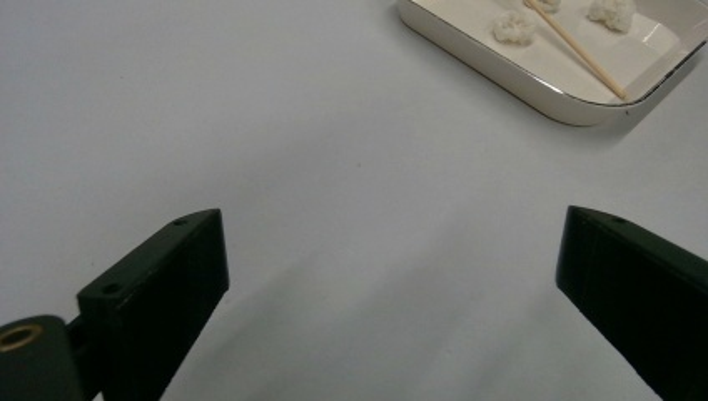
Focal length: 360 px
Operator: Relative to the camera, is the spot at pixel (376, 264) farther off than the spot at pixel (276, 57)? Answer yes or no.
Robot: no
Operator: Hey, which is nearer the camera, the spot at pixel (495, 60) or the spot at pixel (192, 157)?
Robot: the spot at pixel (192, 157)
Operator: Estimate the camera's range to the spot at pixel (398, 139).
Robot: approx. 164 millimeters
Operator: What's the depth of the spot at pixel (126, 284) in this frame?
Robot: approx. 60 millimeters
